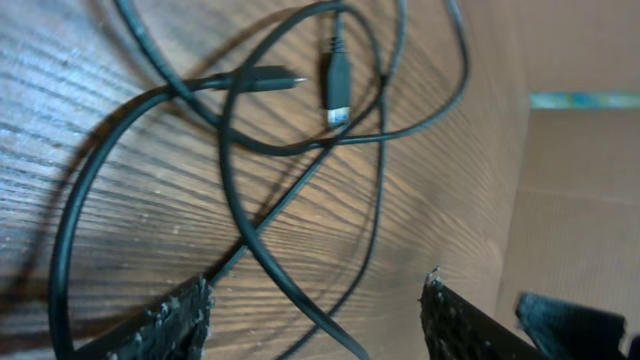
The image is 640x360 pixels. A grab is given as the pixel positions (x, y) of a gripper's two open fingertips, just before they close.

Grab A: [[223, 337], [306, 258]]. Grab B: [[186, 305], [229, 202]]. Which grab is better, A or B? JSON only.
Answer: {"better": "A", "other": "slips"}

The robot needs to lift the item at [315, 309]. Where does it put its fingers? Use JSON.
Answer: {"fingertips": [[225, 296], [277, 248]]}

